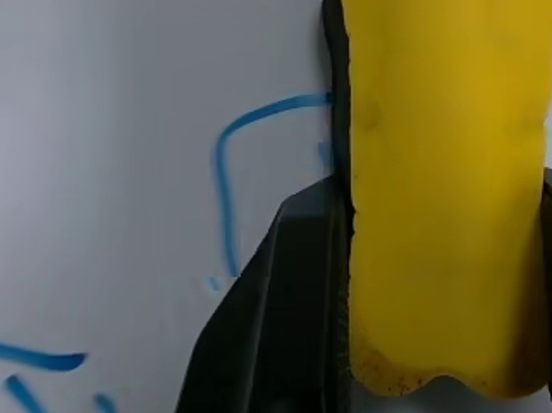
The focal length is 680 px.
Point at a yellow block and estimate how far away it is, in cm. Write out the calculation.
Position in the image: (453, 2)
Endpoints: (352, 148), (544, 154)
Size in the image = √((544 - 352)² + (154 - 148)²) = 192 px
True size ≈ 2.6 cm
Depth = focal length · true size / size in the image = 680 · 2.6 / 192 = 9.2 cm
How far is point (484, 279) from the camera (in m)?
0.086
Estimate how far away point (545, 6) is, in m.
0.097
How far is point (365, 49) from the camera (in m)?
0.092
